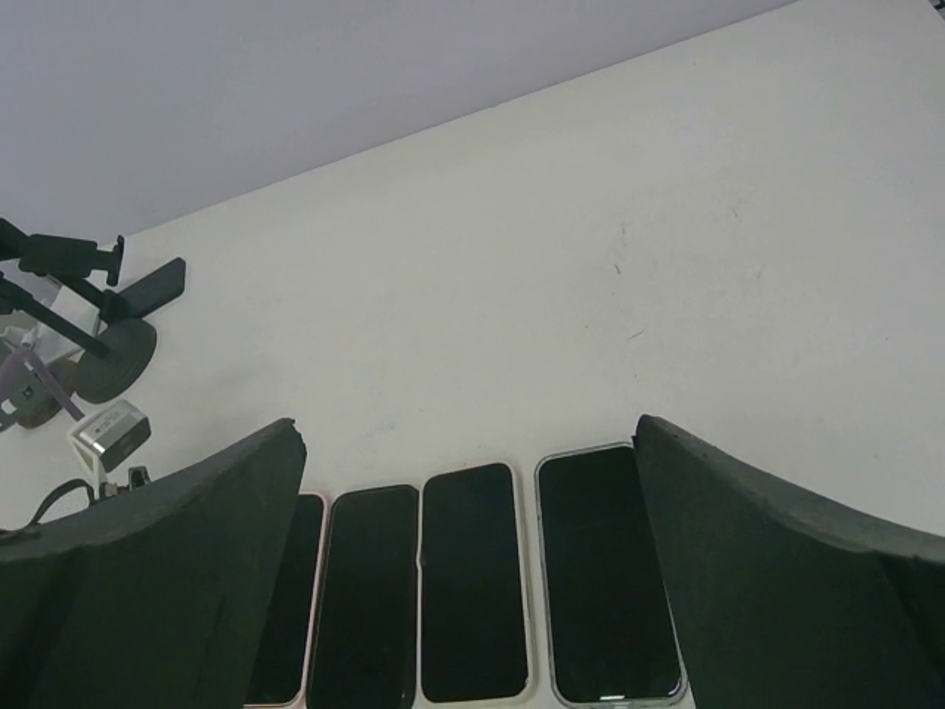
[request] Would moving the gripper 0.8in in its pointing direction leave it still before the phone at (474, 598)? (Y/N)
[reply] Y
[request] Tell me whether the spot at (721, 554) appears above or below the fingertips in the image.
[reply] below
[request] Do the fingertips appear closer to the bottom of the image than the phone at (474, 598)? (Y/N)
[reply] N
